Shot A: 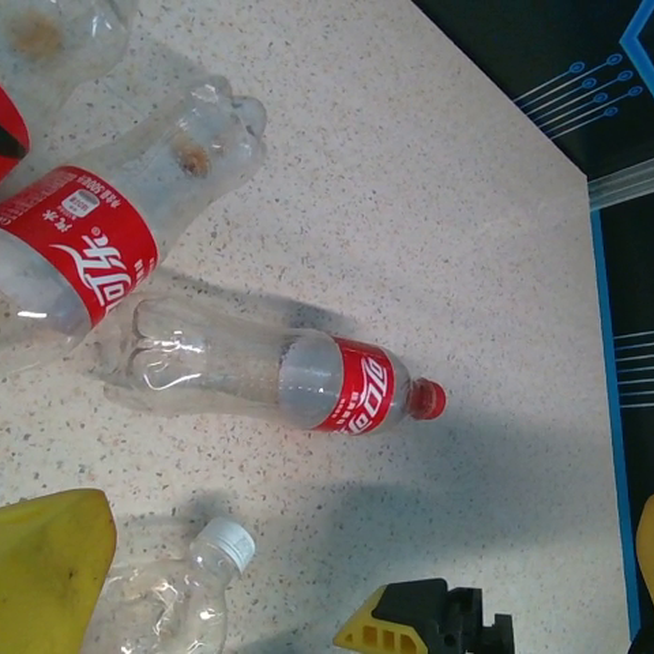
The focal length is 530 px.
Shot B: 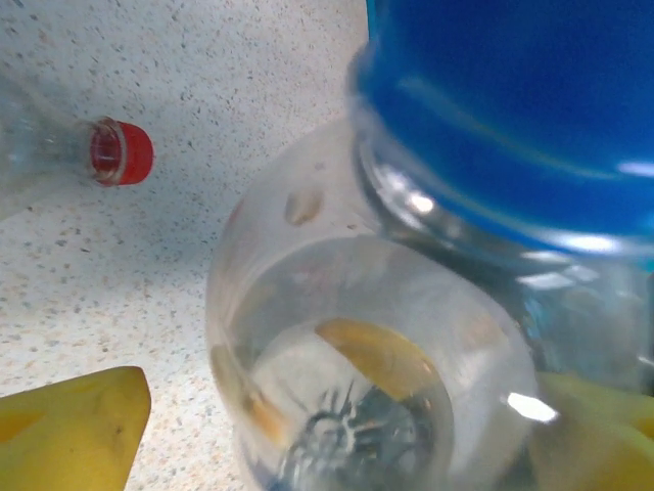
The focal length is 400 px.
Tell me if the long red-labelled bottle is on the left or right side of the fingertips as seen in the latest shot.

left

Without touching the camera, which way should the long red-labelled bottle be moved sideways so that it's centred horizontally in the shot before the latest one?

right

